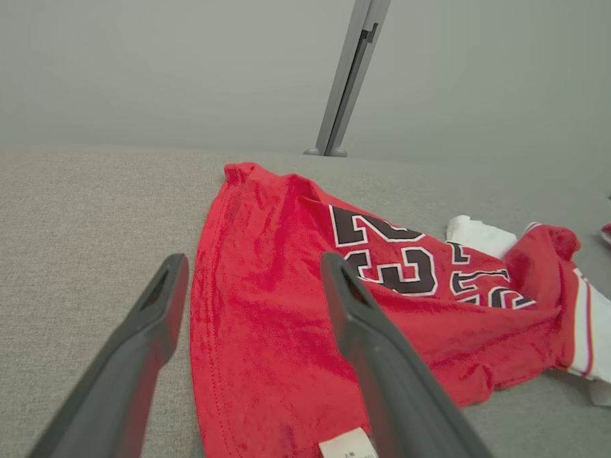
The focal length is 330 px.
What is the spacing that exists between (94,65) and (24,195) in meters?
0.362

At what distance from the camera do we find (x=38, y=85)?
20.85 inches

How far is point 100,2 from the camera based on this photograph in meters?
0.480

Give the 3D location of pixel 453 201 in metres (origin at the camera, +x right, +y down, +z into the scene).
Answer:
(0.188, -0.036, 0.455)

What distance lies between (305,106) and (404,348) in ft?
2.274

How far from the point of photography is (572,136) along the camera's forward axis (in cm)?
95.6

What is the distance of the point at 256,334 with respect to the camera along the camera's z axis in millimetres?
231

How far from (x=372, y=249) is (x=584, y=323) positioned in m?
0.174

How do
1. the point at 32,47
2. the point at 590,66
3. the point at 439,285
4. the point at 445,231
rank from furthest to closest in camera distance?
1. the point at 590,66
2. the point at 32,47
3. the point at 445,231
4. the point at 439,285

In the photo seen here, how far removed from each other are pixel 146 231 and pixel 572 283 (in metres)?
0.379

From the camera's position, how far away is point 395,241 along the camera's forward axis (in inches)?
11.91

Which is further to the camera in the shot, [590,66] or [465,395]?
[590,66]

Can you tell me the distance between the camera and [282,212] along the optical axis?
1.017 ft

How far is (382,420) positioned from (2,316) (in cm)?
26.2

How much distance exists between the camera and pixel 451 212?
42.8 cm

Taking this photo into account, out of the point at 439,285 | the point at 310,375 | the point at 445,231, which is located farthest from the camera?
the point at 445,231

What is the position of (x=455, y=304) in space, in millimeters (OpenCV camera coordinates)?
(114, 58, 275)

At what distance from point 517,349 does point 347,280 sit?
0.246 meters

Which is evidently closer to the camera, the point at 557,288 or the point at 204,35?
the point at 557,288

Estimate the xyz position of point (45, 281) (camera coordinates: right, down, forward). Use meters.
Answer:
(-0.195, 0.041, 0.230)

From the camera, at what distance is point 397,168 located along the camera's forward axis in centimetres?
50.8

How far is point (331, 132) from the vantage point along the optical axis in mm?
784

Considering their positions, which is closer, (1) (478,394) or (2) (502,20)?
(1) (478,394)
